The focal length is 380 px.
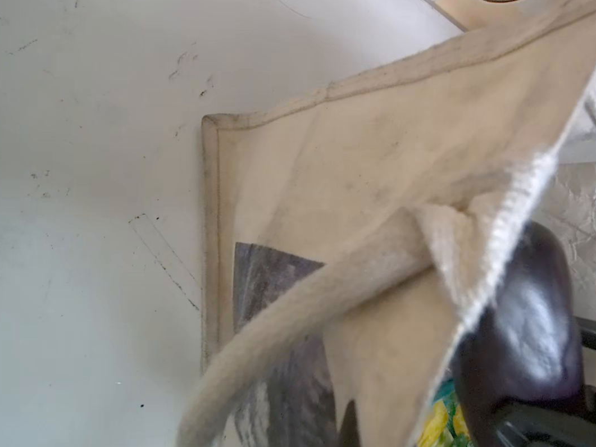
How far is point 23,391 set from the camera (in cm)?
25.9

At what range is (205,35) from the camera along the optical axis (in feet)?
1.157

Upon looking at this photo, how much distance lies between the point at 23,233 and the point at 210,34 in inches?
8.01

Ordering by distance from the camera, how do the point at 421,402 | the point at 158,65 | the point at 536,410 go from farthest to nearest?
the point at 158,65
the point at 536,410
the point at 421,402

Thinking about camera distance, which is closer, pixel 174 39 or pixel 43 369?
pixel 43 369

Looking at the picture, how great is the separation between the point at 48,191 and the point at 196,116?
0.112 meters

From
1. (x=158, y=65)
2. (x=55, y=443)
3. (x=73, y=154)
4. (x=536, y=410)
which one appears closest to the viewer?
(x=536, y=410)

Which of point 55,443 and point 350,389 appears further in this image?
point 55,443

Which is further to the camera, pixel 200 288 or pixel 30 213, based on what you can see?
pixel 200 288

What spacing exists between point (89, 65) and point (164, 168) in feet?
0.268

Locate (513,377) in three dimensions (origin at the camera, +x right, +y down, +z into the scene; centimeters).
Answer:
(7.4, 5.0, 11.8)

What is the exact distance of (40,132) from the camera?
28.5 centimetres

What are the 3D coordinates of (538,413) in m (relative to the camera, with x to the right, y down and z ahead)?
(0.081, 0.060, 0.114)

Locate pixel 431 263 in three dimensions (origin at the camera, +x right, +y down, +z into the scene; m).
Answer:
(0.032, 0.009, 0.084)

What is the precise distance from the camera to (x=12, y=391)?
0.257 m

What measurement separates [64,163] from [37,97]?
43 millimetres

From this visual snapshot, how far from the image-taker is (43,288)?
27.1cm

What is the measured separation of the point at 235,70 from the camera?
0.361m

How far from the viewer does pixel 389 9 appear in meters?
0.490

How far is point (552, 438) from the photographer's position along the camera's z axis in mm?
112

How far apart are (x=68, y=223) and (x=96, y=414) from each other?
0.115 metres

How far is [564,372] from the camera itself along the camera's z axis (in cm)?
11.6
